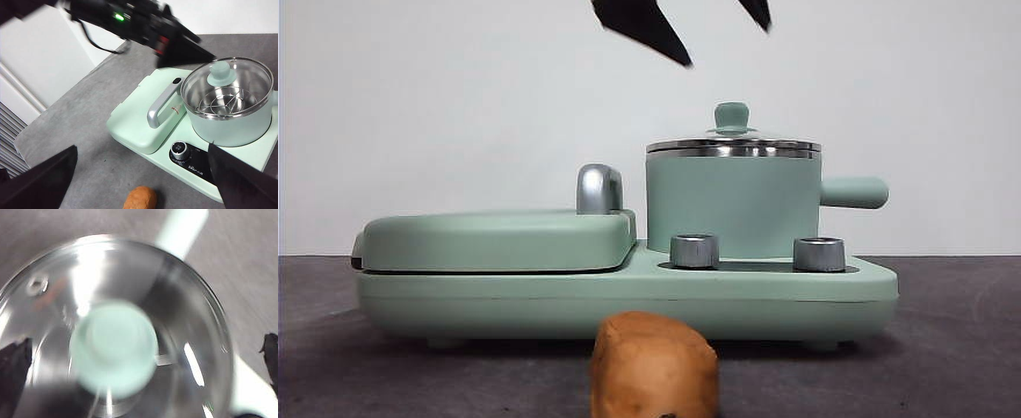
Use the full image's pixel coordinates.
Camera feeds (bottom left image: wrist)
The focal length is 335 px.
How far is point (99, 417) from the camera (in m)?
0.24
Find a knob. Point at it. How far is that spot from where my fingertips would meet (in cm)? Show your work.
Where the fingertips would meet: at (150, 346), depth ≈ 12.3 cm
Knob: at (114, 347), depth ≈ 16.8 cm
Forward = object depth - fingertip depth = 16.8 - 12.3 = 4.5 cm
Right of the fingertips ≈ -1.8 cm
Down from the fingertips ≈ 1.2 cm
Straight-line distance = √(forward² + right² + down²) = √(4.5² + (-1.8)² + 1.2²) = 5.0 cm
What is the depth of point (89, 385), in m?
0.18
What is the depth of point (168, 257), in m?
0.25
